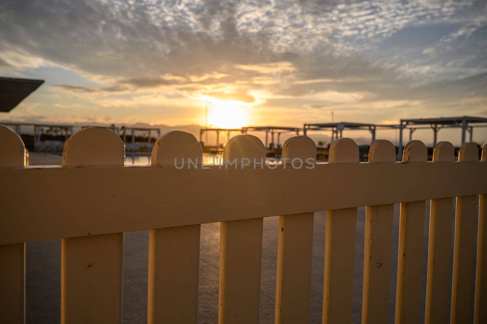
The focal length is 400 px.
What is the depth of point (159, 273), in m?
0.630
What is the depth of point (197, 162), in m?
0.651
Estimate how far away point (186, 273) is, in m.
0.656
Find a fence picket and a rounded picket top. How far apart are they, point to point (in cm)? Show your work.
Fence picket: at (91, 251), depth ≈ 58.4 cm
Rounded picket top: at (94, 148), depth ≈ 57.5 cm
Difference across the image ≈ 15.1 cm
Depth difference = 58.4 - 57.5 = 0.9 cm
Distance = sqrt(difference across the image^2 + depth difference^2) = sqrt(15.1^2 + 0.9^2) = 15.1 cm
